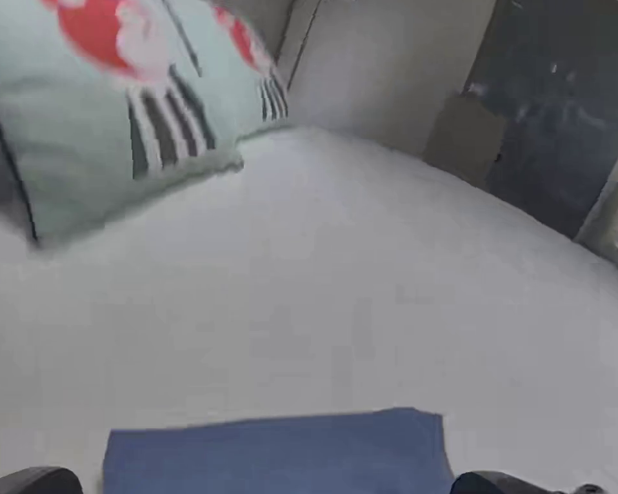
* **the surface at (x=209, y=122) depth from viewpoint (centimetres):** 54
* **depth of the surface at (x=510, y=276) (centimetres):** 63
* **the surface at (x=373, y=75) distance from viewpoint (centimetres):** 256
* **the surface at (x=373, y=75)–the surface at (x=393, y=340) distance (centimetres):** 262
